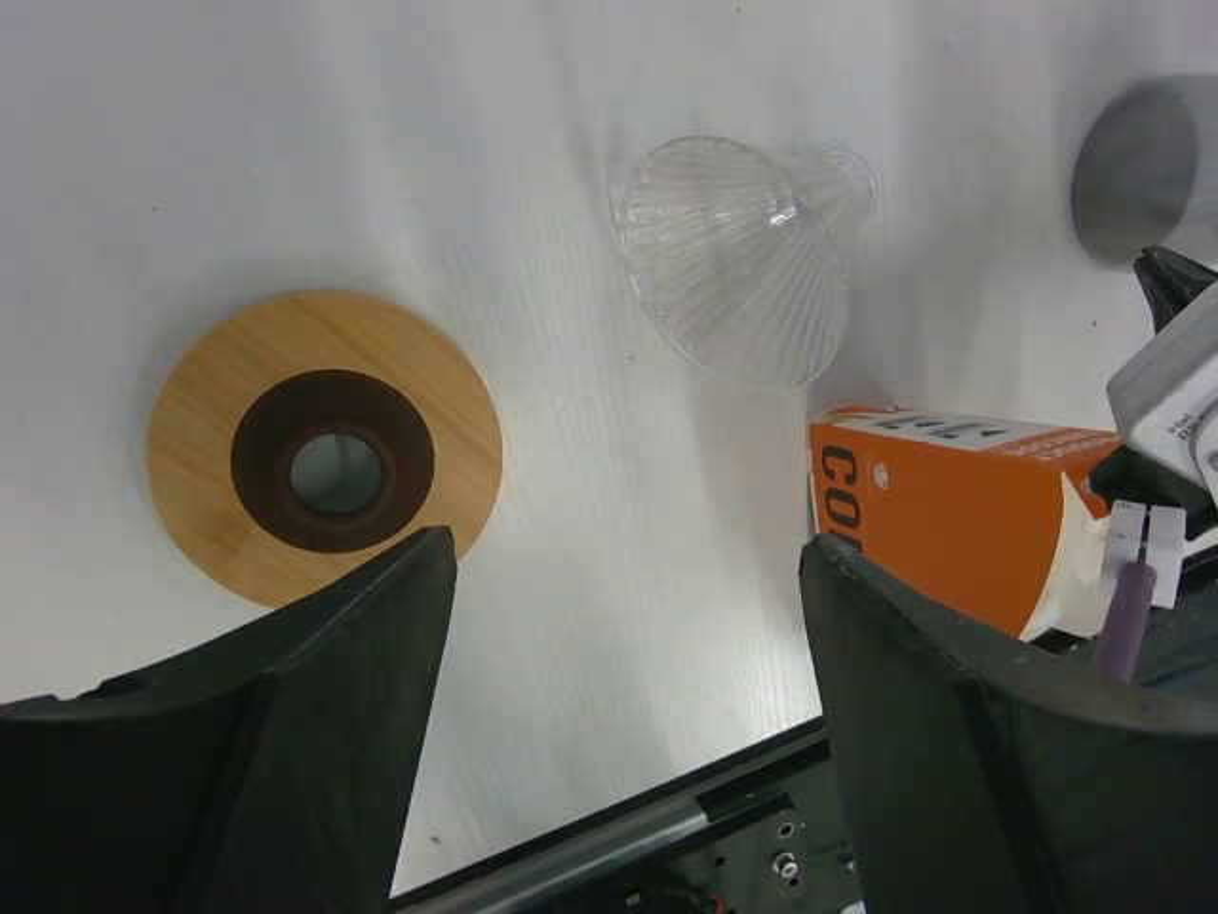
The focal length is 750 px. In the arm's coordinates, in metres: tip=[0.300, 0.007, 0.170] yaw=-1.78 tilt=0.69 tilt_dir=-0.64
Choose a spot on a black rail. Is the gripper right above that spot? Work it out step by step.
Black rail: at (569, 857)
Spot straight below the gripper: (501, 418)
Offset right in the image: about 0.026 m
Offset up in the image: about -0.228 m
Image right, in the arm's axes = (cos(yaw), sin(yaw)) = (cos(-1.78), sin(-1.78)) = (-0.208, -0.978)
Image up, in the arm's axes = (-sin(yaw), cos(yaw)) = (0.978, -0.208)
Move = offset right * image right + offset up * image up = 0.026 * (-0.208, -0.978) + (-0.228) * (0.978, -0.208) = (-0.228, 0.022) m
Goal = tip + move = (0.300, 0.007) + (-0.228, 0.022) = (0.072, 0.029) m
Length of the move = sqrt((-0.228)^2 + 0.022^2) = 0.229 m
Lined up (within 0.02 m)? 0.229 >= 0.02, so no
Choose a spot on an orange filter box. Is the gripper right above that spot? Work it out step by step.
Orange filter box: at (952, 515)
Spot straight below the gripper: (501, 418)
Offset right in the image: about 0.144 m
Offset up in the image: about -0.030 m
Image right, in the arm's axes = (cos(yaw), sin(yaw)) = (cos(-1.78), sin(-1.78)) = (-0.208, -0.978)
Image up, in the arm's axes = (-sin(yaw), cos(yaw)) = (0.978, -0.208)
Move = offset right * image right + offset up * image up = 0.144 * (-0.208, -0.978) + (-0.030) * (0.978, -0.208) = (-0.059, -0.135) m
Goal = tip + move = (0.300, 0.007) + (-0.059, -0.135) = (0.241, -0.128) m
Length of the move = sqrt((-0.059)^2 + (-0.135)^2) = 0.147 m
Lined up (within 0.02 m)? 0.147 >= 0.02, so no
